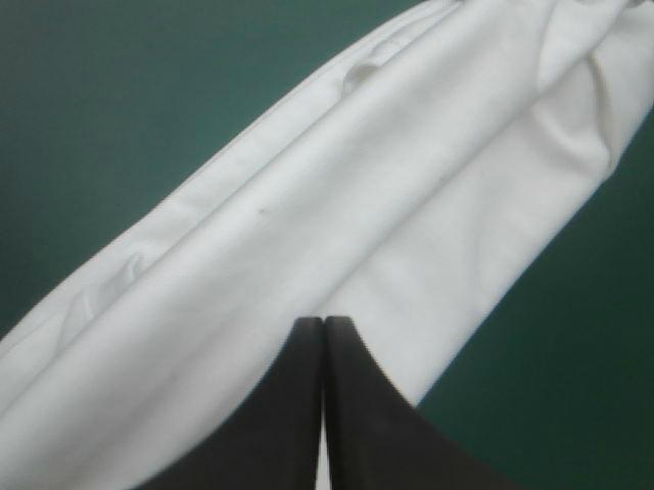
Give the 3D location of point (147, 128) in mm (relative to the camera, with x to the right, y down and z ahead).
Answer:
(-74, -39, 214)

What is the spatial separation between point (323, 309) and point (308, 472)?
0.497 ft

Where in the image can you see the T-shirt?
(358, 204)

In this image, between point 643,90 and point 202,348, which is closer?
point 202,348

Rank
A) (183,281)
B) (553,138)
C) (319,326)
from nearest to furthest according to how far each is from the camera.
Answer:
(319,326) < (183,281) < (553,138)

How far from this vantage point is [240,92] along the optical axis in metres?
0.230

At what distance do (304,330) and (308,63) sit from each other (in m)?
0.169

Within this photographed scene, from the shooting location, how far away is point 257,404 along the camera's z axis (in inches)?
3.11

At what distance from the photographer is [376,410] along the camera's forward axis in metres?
0.077

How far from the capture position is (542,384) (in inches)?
9.73

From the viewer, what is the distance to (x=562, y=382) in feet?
0.822

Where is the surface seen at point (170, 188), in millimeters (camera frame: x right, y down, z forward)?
(-64, -13, 211)

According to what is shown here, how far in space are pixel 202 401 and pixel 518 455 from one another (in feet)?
0.489

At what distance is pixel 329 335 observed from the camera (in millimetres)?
104

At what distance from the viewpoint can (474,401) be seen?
23.3cm

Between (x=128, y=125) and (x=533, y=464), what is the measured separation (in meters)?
0.237

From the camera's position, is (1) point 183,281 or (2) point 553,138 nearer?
(1) point 183,281

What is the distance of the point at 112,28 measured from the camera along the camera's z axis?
8.65 inches
